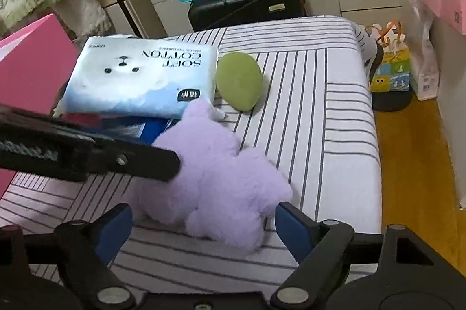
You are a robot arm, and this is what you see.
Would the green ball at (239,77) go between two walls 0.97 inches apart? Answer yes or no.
No
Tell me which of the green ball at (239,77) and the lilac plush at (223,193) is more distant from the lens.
It would be the green ball.
